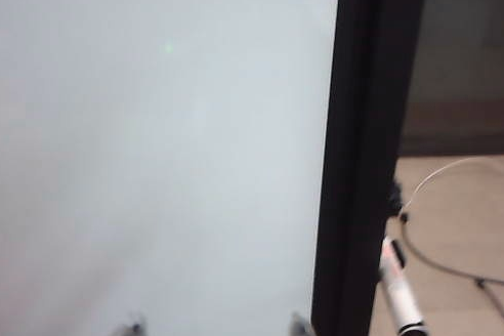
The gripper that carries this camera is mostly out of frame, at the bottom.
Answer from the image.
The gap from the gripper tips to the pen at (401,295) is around 20.9 cm.
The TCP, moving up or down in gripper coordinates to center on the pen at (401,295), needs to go 13.6 cm down.
